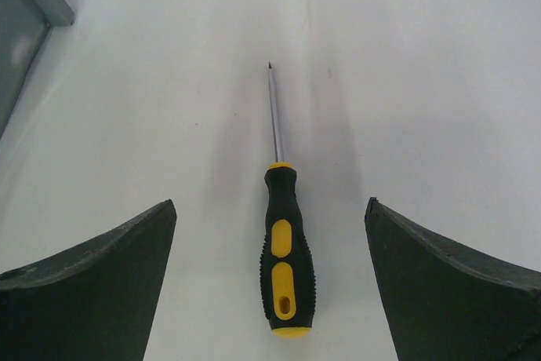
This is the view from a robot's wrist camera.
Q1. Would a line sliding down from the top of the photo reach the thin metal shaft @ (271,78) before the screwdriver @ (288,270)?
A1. yes

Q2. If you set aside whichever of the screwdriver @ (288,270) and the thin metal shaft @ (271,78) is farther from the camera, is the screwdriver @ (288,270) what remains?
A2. yes

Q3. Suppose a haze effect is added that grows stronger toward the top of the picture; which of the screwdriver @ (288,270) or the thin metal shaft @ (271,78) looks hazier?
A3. the thin metal shaft

